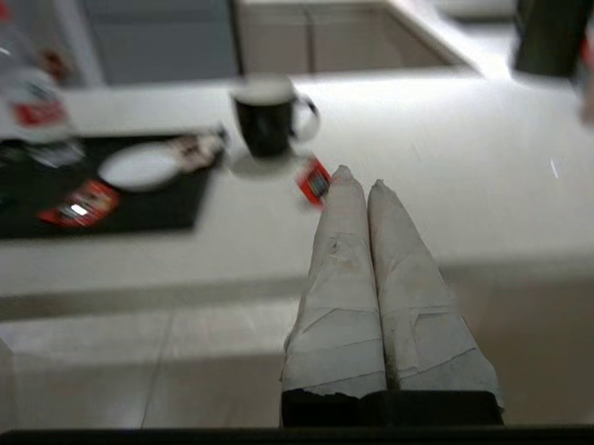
[request] How far is the black mug at (268,117) from me, looking through this camera?
[A] 259.5 cm
[B] 118.7 cm
[C] 54.3 cm
[reply] [C]
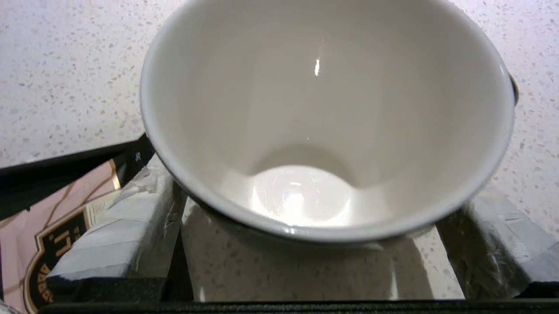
[request] How far is the black mug at (323,130) from me, looking through this camera?
[A] 13.5 cm
[B] 27.9 cm
[C] 6.6 cm
[reply] [A]
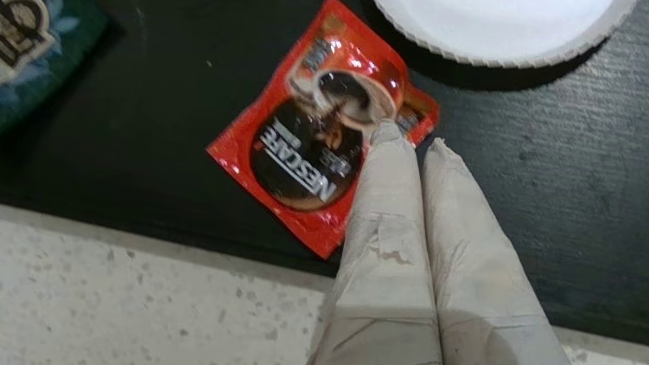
[request] How far is pixel (601,114) from me, looking through this camera?
[A] 19.4 cm
[B] 3.1 cm
[C] 5.7 cm
[D] 10.5 cm
[reply] [A]
